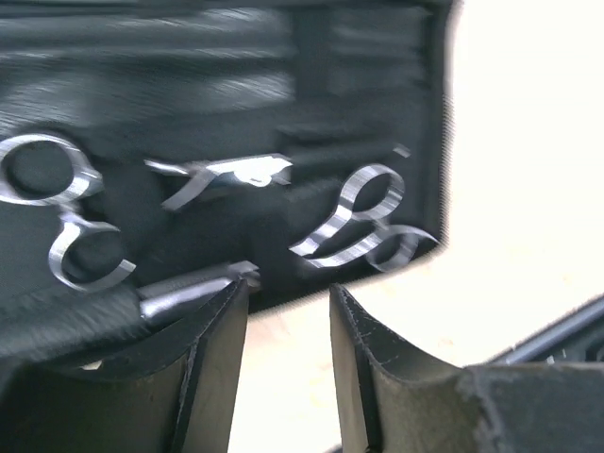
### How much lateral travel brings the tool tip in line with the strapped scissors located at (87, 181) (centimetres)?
Left by 6.5 centimetres

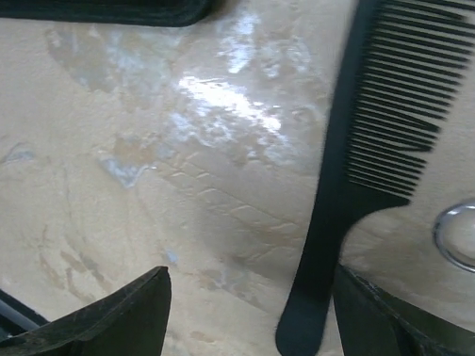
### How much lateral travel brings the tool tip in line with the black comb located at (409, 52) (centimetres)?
Right by 4.8 centimetres

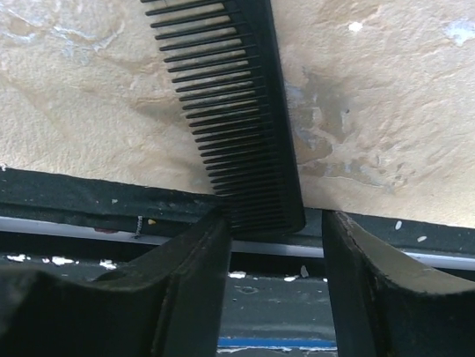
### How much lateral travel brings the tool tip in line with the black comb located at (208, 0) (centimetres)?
Left by 1.4 centimetres

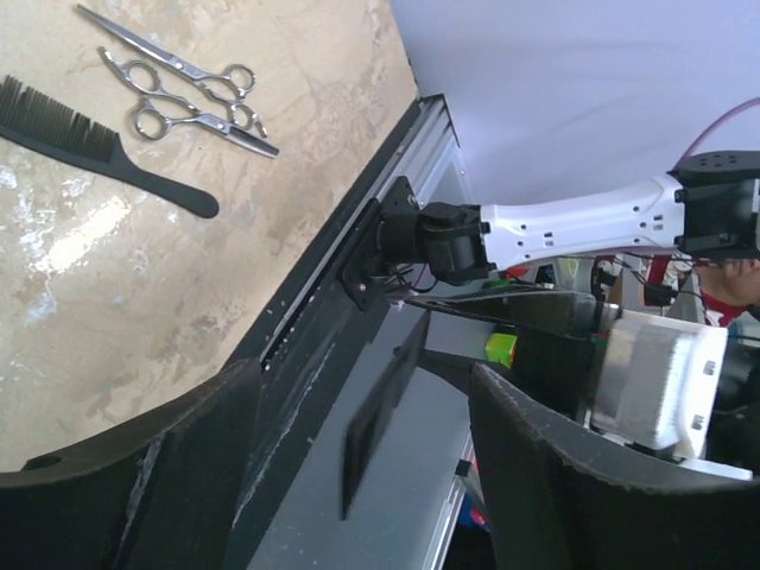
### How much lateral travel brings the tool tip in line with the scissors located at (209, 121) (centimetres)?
Left by 13.7 centimetres

